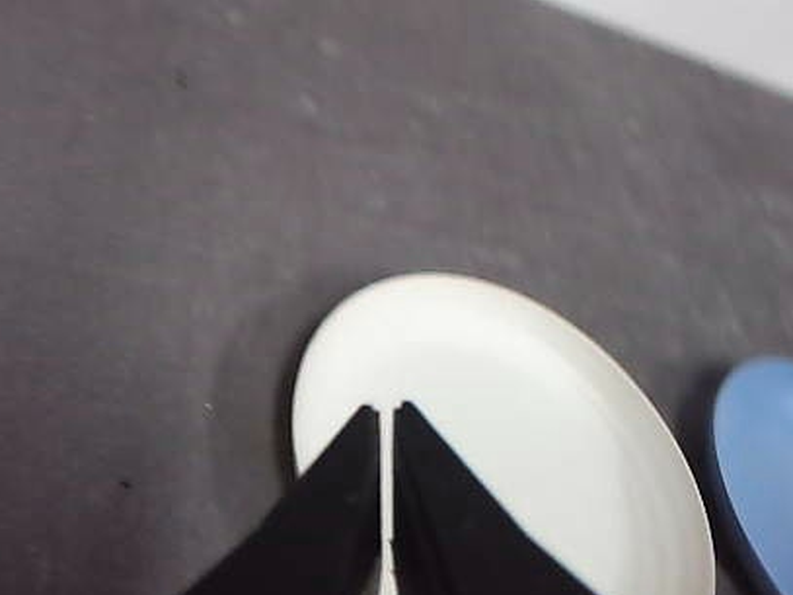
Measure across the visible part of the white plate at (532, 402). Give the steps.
Real size ≈ 20.3 cm
Edges: (314, 335), (707, 533)
Size in pixels = √((707 − 314)² + (533 − 335)²) = 440 px
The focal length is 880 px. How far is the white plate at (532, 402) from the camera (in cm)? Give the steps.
Depth = focal length × real size ÷ size in pixels = 880 × 20.3 ÷ 440 = 40.6 cm
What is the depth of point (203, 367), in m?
0.37
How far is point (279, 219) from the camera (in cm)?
44.9
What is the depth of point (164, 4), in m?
0.53
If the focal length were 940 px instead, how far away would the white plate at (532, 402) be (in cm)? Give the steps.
Depth = focal length × real size ÷ size in pixels = 940 × 20.3 ÷ 440 = 43.4 cm
